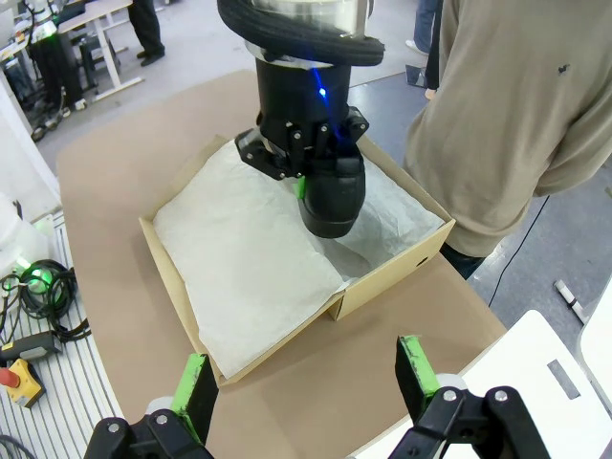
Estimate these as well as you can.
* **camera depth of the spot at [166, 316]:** 21 inches
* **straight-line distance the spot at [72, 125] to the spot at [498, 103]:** 104 inches
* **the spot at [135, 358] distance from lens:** 20 inches
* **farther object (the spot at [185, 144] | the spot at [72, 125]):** the spot at [72, 125]
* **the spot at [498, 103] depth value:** 16 inches
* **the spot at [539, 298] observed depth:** 46 inches
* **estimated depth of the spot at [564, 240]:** 50 inches
